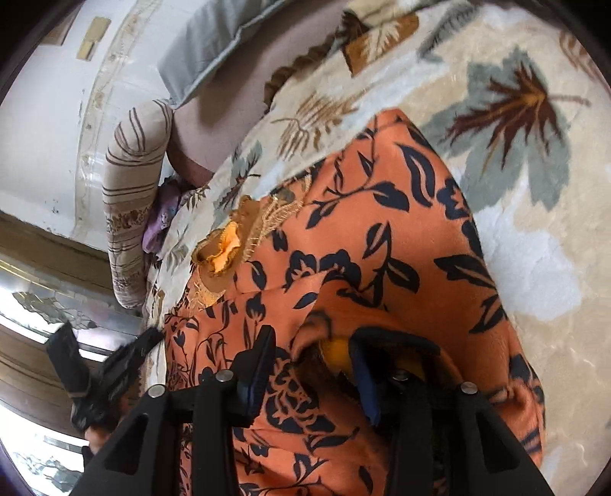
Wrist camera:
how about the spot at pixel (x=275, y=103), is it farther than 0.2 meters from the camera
Yes
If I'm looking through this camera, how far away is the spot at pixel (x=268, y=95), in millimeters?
~339 millimeters
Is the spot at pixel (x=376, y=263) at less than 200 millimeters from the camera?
Yes
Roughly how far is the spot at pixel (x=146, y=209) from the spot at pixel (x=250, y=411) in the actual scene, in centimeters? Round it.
~61 centimeters
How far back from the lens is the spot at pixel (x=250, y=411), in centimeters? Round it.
~7 centimeters
